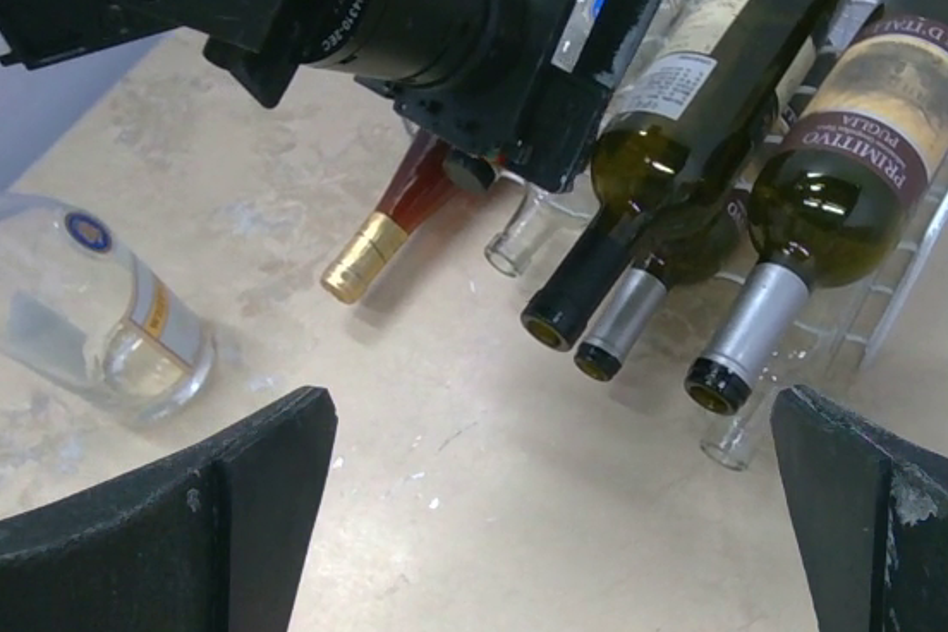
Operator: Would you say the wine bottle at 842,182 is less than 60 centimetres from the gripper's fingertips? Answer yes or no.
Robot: yes
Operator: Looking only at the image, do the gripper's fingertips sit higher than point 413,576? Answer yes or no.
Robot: yes
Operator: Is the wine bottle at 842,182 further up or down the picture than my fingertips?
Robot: up
